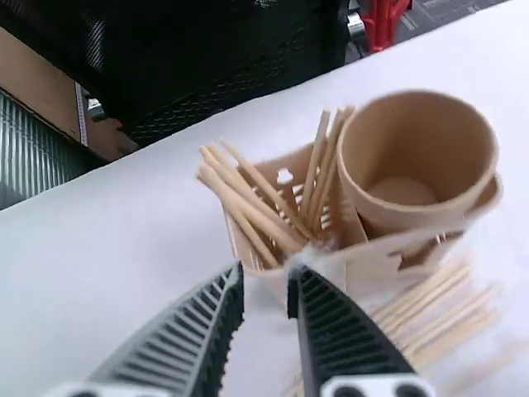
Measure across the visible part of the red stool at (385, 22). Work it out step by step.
True size ≈ 11.6 cm
Edges: (367, 13), (395, 28)
Size in the image = √((395 - 367)² + (28 - 13)²) = 32 px
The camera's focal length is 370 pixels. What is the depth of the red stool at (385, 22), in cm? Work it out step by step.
Distance from the camera = focal length × true size / size in the image = 370 × 11.6 / 32 = 134.1 cm
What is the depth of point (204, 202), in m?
0.390
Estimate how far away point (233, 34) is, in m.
0.562
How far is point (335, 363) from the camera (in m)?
0.085
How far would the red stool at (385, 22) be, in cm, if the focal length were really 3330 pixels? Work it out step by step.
Distance from the camera = focal length × true size / size in the image = 3330 × 11.6 / 32 = 1207.1 cm
